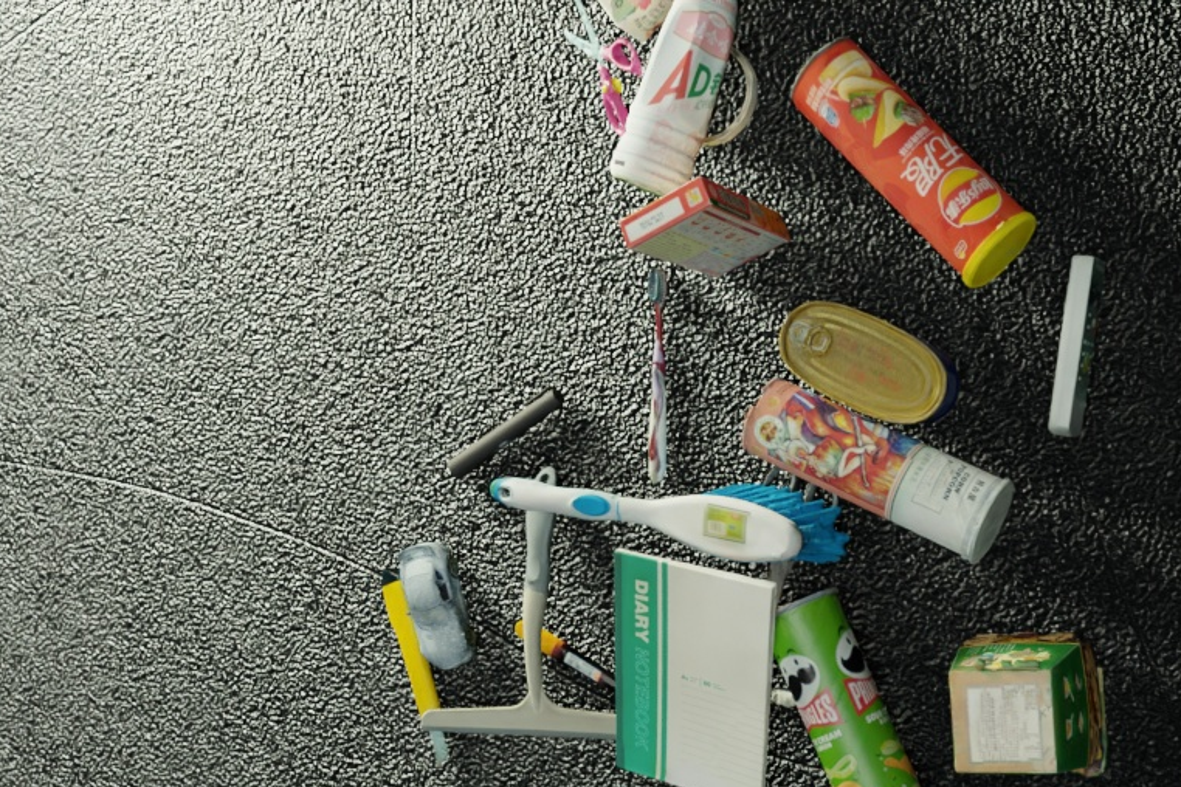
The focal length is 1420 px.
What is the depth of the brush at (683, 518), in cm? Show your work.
Edge pixels: (498, 502), (837, 529)
Real size across the view ≈ 28.7 cm
Size in the image = √((837 − 498)² + (529 − 502)²) = 340 px
Depth = focal length × real size ÷ size in the image = 1420 × 28.7 ÷ 340 = 119.9 cm
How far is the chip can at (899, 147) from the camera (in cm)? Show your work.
Edge pixels: (807, 59), (1011, 262)
Real size across the view ≈ 22.6 cm
Size in the image = √((1011 − 807)² + (262 − 59)²) = 288 px
Depth = focal length × real size ÷ size in the image = 1420 × 22.6 ÷ 288 = 111.4 cm
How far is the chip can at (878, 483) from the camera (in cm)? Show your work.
Edge pixels: (752, 405), (1001, 528)
Real size across the view ≈ 22.3 cm
Size in the image = √((1001 − 752)² + (528 − 405)²) = 278 px
Depth = focal length × real size ÷ size in the image = 1420 × 22.3 ÷ 278 = 113.9 cm
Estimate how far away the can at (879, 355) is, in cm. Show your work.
Edge pixels: (781, 325), (952, 403)
Real size across the view ≈ 15.2 cm
Size in the image = √((952 − 781)² + (403 − 325)²) = 188 px
Depth = focal length × real size ÷ size in the image = 1420 × 15.2 ÷ 188 = 114.8 cm
